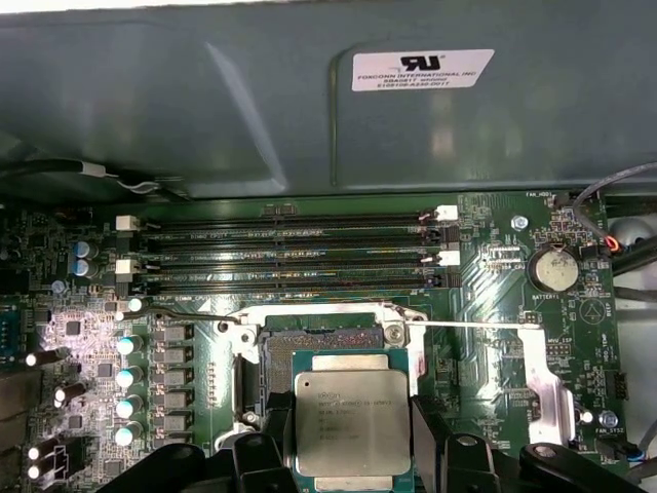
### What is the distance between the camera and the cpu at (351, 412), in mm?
It's about 150mm away.

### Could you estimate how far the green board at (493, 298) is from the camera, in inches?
The green board at (493, 298) sits about 7.7in away.

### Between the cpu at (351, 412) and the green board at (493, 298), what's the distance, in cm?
I get 9.3cm.

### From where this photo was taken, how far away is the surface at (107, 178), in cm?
Maybe 17.0cm.

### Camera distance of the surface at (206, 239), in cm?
Its depth is about 20.1cm.

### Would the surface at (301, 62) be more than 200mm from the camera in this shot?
no

